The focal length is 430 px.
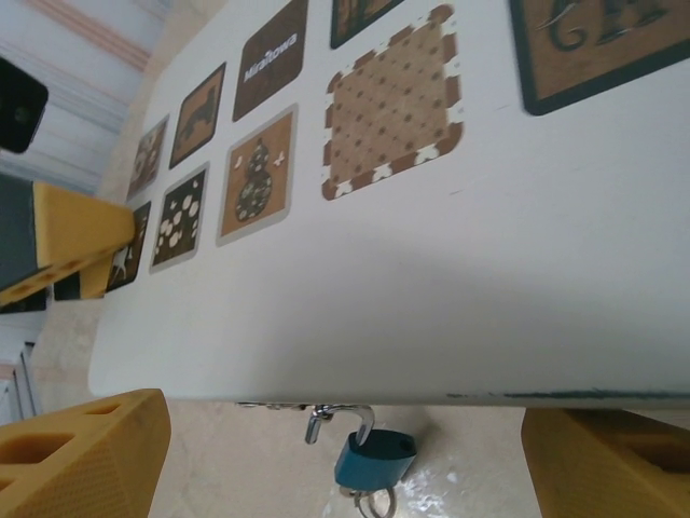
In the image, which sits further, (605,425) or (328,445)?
(328,445)

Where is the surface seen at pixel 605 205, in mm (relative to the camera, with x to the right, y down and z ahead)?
(39, -8, 63)

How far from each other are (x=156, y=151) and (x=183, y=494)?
20.5 cm

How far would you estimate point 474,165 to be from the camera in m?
0.080

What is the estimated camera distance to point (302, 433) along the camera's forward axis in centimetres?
20.7

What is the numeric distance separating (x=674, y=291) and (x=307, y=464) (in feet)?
0.596

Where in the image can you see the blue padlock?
[374,459]

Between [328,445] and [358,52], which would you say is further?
[328,445]

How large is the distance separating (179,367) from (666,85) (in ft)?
0.457

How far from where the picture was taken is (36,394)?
541 millimetres

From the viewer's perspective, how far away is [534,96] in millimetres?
75

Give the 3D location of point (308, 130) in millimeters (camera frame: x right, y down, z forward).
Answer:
(-10, -36, 122)

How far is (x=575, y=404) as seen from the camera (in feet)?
0.198

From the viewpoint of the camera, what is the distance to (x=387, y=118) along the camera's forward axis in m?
0.100

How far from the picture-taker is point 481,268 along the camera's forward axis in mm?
74

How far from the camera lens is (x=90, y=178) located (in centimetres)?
65.5

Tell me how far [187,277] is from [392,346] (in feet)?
0.310

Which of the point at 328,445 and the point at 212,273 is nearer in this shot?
the point at 212,273
